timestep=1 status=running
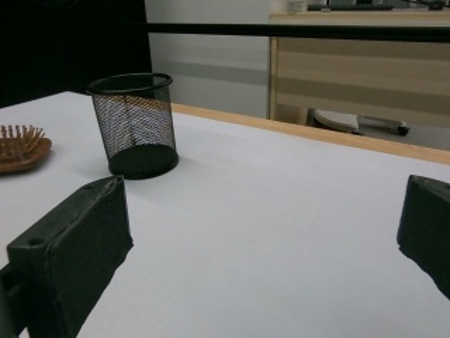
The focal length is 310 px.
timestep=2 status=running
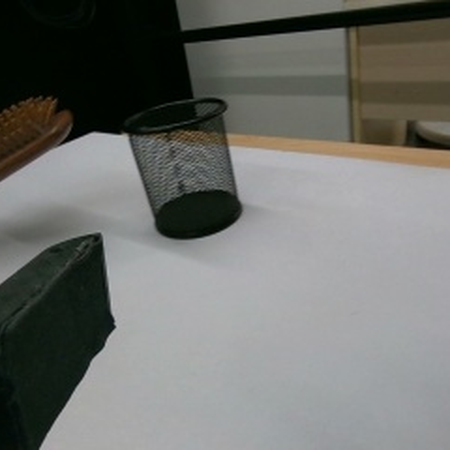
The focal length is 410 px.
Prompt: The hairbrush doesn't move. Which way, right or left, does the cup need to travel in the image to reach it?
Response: left

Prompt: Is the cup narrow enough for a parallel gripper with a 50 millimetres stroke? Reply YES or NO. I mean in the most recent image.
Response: NO

